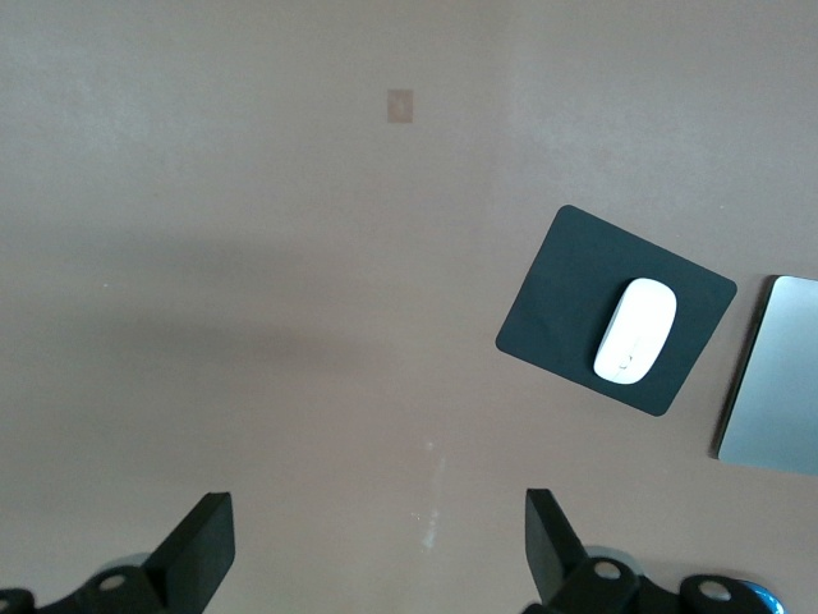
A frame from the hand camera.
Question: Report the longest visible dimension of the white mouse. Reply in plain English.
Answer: The estimate for the length of the white mouse is 10.8 centimetres.

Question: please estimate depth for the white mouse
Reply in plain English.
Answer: The photo places the white mouse at a depth of 49.3 centimetres.

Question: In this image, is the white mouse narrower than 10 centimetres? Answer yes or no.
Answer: yes

